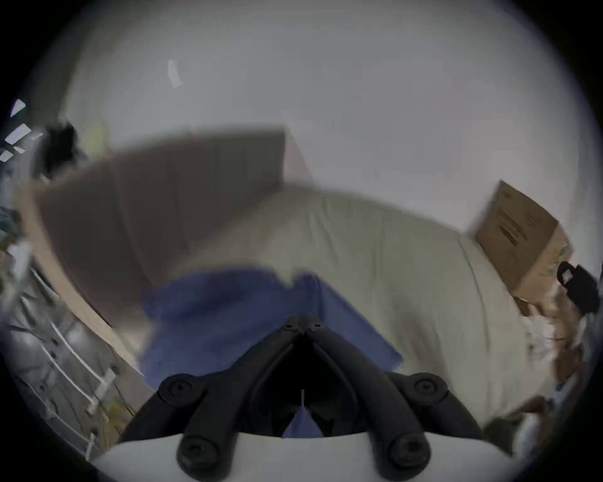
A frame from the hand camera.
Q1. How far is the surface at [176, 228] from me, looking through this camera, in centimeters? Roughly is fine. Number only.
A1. 41

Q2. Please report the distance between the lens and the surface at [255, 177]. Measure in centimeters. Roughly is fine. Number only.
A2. 77

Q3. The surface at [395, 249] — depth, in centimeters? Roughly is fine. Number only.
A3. 60

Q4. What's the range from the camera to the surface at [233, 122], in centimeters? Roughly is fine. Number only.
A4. 101

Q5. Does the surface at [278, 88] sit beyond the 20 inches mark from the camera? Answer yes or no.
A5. Yes.

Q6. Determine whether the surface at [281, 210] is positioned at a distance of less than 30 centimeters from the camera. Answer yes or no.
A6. No.

